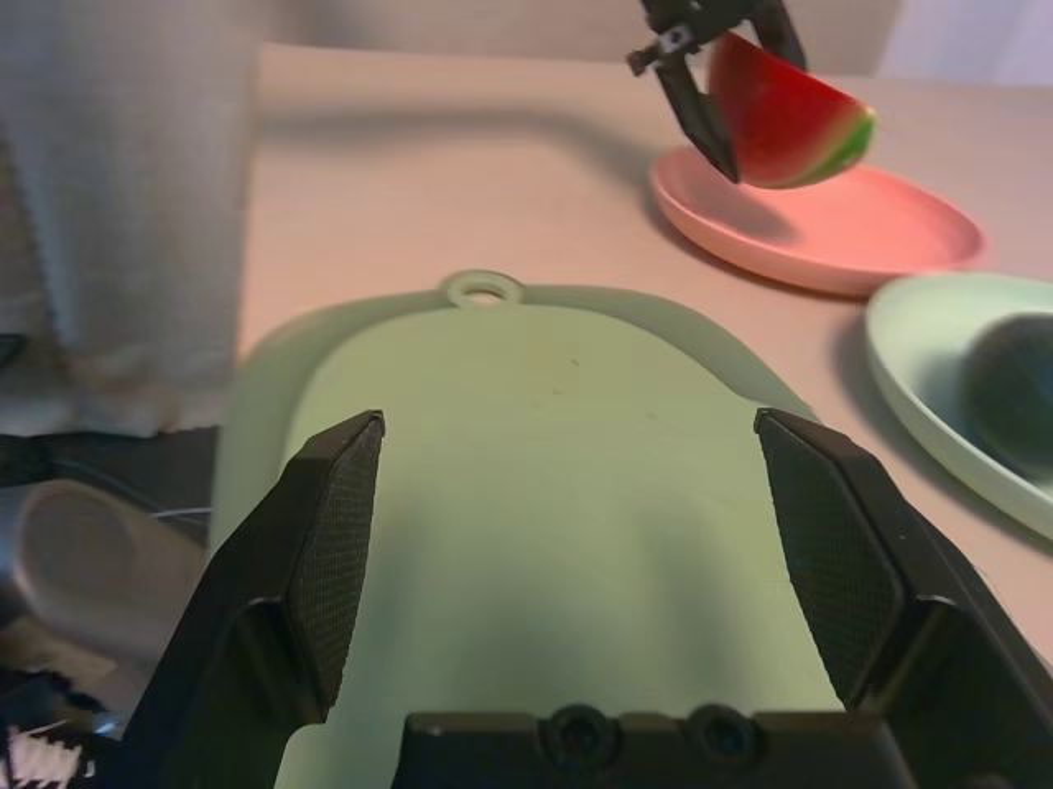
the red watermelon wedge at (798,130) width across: 0.063 m
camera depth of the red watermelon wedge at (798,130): 0.324 m
